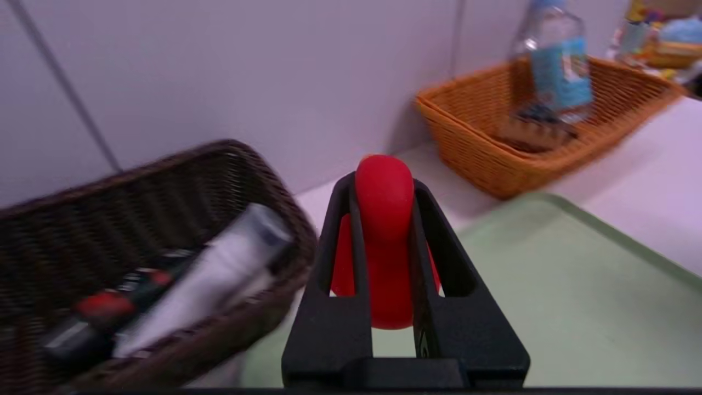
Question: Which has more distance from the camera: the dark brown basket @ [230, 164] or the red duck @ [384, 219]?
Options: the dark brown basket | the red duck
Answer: the dark brown basket

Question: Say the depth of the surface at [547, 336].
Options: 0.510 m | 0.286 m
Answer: 0.286 m

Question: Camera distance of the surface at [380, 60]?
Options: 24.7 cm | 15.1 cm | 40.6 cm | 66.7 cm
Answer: 40.6 cm

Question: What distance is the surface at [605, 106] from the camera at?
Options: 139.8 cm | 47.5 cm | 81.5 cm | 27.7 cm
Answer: 47.5 cm

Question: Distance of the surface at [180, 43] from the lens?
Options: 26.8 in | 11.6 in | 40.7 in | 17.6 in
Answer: 11.6 in

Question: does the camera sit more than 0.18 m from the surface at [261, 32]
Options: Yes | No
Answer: Yes

